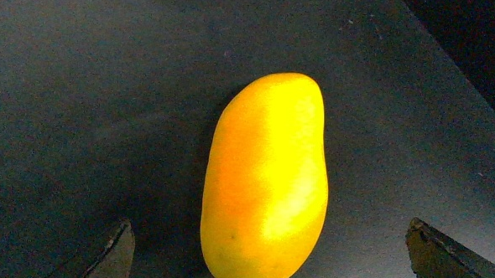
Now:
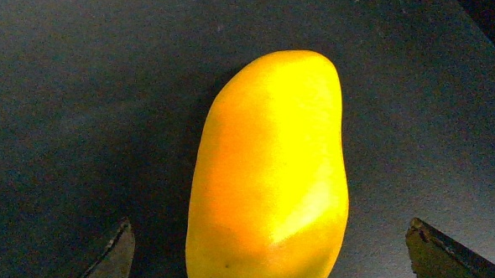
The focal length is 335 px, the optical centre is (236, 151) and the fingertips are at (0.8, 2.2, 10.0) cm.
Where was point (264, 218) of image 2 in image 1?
[261, 205]
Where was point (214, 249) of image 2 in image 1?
[222, 227]
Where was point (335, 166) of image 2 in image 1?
[318, 166]
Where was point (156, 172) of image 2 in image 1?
[175, 171]
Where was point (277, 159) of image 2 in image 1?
[271, 161]
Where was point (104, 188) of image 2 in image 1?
[132, 183]
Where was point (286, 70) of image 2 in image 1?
[278, 90]
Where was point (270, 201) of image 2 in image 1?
[266, 193]
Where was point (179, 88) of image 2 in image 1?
[192, 103]
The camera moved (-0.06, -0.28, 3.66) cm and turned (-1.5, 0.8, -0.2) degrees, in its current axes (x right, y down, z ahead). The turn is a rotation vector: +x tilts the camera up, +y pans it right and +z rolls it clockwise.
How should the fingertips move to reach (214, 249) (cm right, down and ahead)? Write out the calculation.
In image 1: (222, 227)
Lens distortion: small
With the camera's turn undone = (222, 227) rotated by (1.5, -0.8, 0.2) degrees = (217, 218)
Parallax in y = 218 - 249 = -31 px
Pixels from centre = 218 - 151 = 67 px
Depth = (focal length * move down - pixels from centre * move ahead) / parallax = (335 * (-0.28) - 67 * 3.66) / (-31) = (-93.8 - 245.22) / (-31) = -339.02 / (-31) = 10.9 cm
Right of the camera = (x - centre x) * depth / focal length = (214 - 236) * 10.9 / 335 = -0.7 cm
Down from the camera = (y - centre y) * depth / focal length = (249 - 151) * 10.9 / 335 = 3.2 cm
Offset = (right, down, depth) - fingertips = (-0.7, 3.2, 10.9) - (0.8, 2.2, 10.0) = (-1.5, 1.0, 0.9) cm
Is that point where the fingertips would close? maybe
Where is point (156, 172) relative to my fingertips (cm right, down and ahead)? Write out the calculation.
In image 1: (175, 171)
Lens distortion: small
With the camera's turn undone = (175, 171) rotated by (1.5, -0.8, 0.2) degrees = (170, 162)
Parallax in x = 170 - 156 = 14 px
Pixels from centre = 170 - 236 = -66 px
Depth = (focal length * move right - pixels from centre * move ahead) / parallax = (335 * (-0.06) - (-66) * 3.66) / 14 = (-20.1 - (-241.56)) / 14 = 221.46 / 14 = 15.8 cm
Right of the camera = (x - centre x) * depth / focal length = (156 - 236) * 15.8 / 335 = -3.8 cm
Down from the camera = (y - centre y) * depth / focal length = (172 - 151) * 15.8 / 335 = 1.0 cm
Offset = (right, down, depth) - fingertips = (-3.8, 1.0, 15.8) - (0.8, 2.2, 10.0) = (-4.6, -1.2, 5.8) cm
Is that point where the fingertips would close? no
